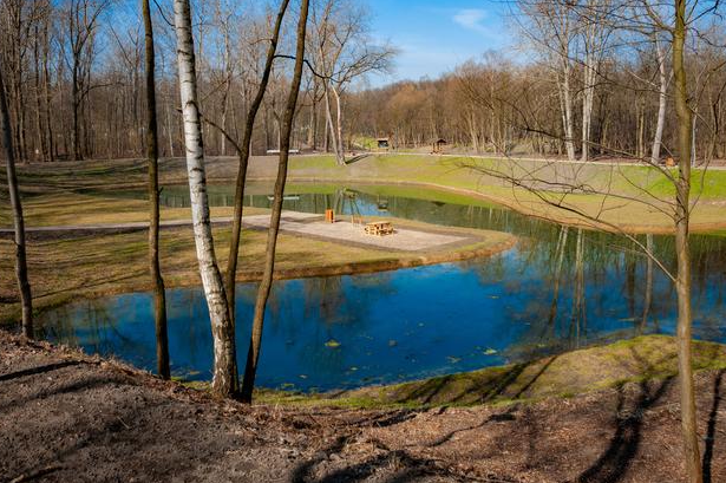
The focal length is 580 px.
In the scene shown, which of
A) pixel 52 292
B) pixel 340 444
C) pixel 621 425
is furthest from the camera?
pixel 52 292

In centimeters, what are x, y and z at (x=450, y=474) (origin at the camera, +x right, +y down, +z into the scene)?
(80, 213, 528)

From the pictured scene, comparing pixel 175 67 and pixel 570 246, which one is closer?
pixel 570 246

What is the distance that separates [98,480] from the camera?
488 centimetres

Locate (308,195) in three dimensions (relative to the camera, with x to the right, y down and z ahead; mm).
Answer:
(-4436, -3773, 47302)

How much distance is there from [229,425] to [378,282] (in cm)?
1292

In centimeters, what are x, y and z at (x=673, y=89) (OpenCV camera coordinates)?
(272, -133, 498)

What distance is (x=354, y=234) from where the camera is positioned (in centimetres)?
2632

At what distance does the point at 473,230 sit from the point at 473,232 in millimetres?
338

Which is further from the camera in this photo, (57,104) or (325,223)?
(57,104)

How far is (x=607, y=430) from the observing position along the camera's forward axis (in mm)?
7309

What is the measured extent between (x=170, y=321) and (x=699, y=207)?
29044mm

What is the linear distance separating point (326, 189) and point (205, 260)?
44136mm

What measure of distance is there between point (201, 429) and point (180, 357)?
279 inches

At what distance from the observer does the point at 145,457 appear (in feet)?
17.4

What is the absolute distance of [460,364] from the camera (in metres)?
12.2

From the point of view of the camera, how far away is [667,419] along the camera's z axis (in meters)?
7.41

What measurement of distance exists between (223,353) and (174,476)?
2957mm

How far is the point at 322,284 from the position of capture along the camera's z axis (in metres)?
18.7

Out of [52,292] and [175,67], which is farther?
[175,67]

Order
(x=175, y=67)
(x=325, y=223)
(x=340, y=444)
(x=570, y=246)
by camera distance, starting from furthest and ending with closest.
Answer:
(x=175, y=67) > (x=325, y=223) > (x=570, y=246) > (x=340, y=444)

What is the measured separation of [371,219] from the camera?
3110 centimetres

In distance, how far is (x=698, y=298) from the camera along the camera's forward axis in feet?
54.2
